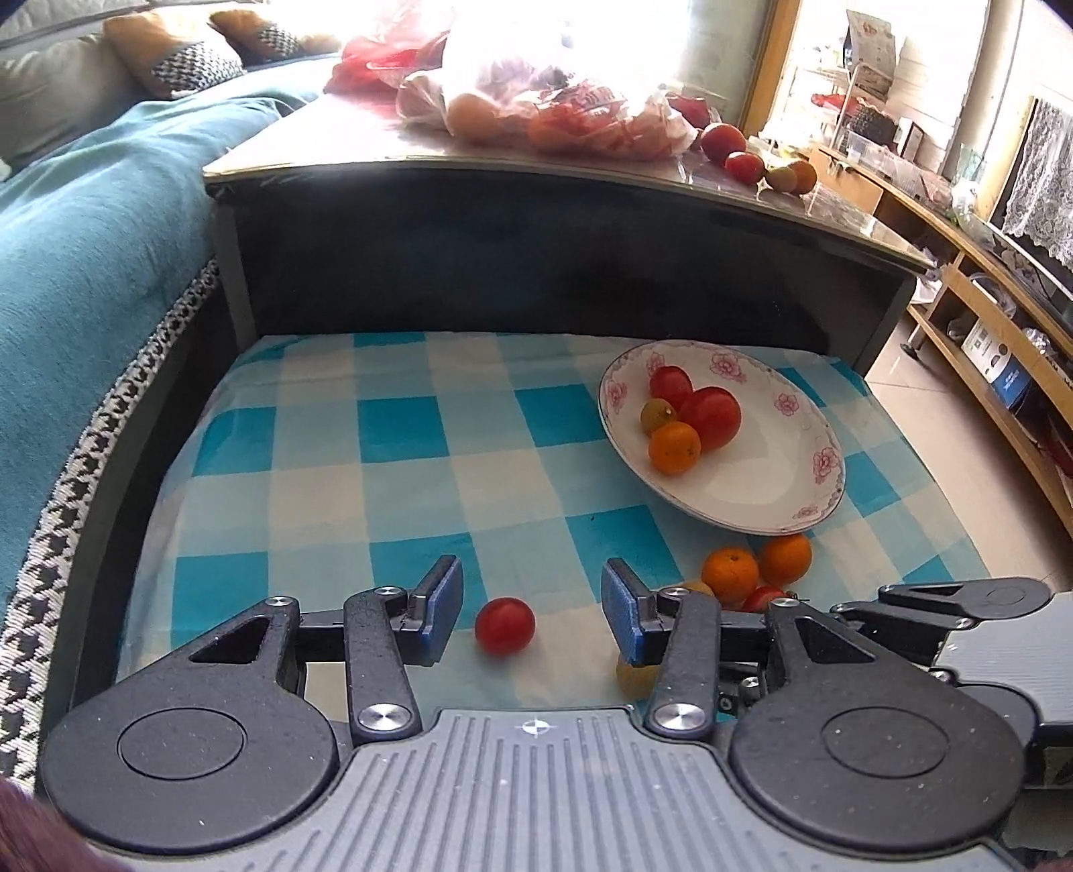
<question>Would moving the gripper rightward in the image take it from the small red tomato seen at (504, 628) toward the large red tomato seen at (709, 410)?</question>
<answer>yes</answer>
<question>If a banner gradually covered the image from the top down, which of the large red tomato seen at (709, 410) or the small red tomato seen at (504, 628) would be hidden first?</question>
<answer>the large red tomato</answer>
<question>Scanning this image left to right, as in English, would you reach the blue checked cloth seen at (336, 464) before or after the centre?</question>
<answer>before</answer>
